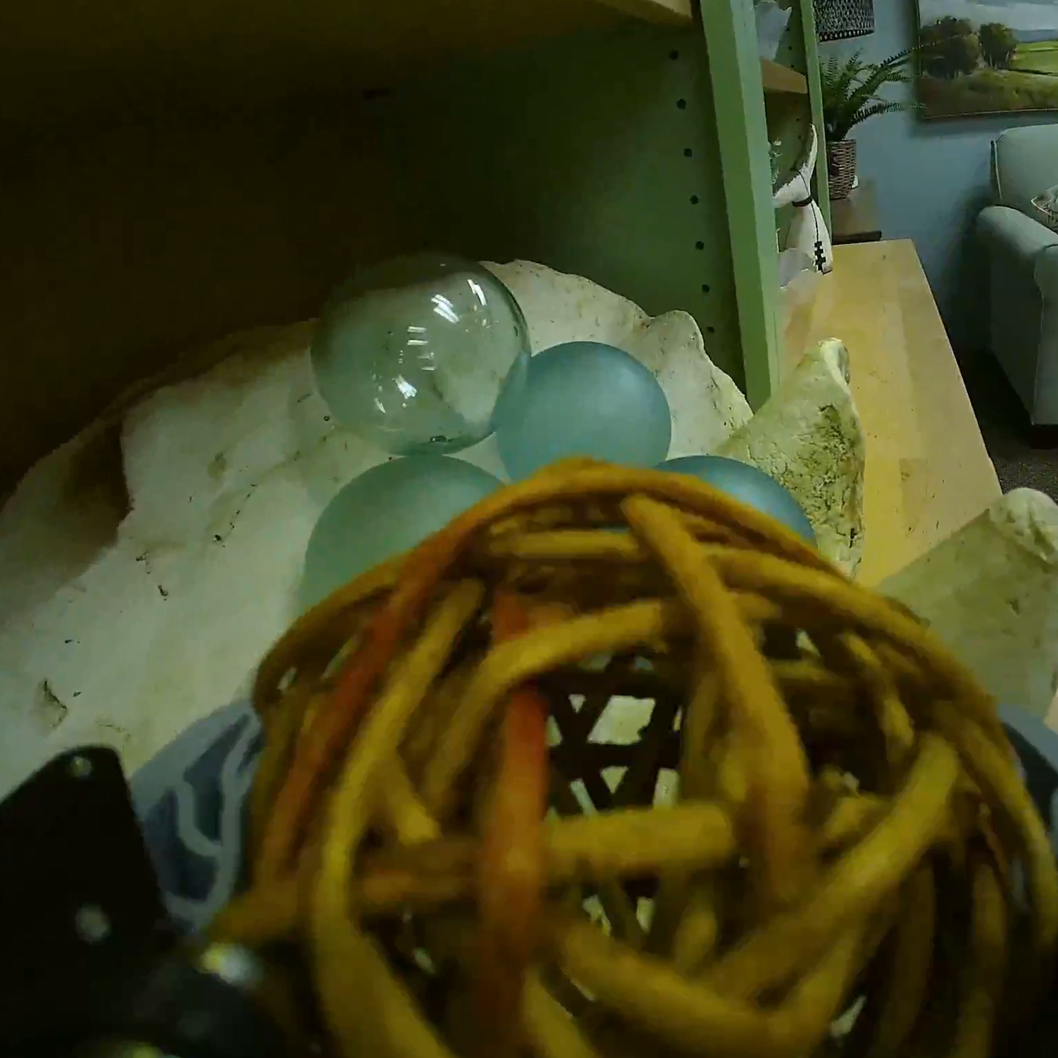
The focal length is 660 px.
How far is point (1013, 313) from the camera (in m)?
2.018
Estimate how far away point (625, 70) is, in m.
0.420
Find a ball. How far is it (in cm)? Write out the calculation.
Position in the image: (586, 399)
Edge pixels: (497, 416), (666, 398)
Span in pixels = sqrt((666 - 497)^2 + (416 - 398)^2) = 170 px
Physical span: about 8.8 cm
Distance = focal length * physical span / span in pixels = 660 * 8.8 / 170 = 34.2 cm
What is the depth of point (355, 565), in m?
0.254
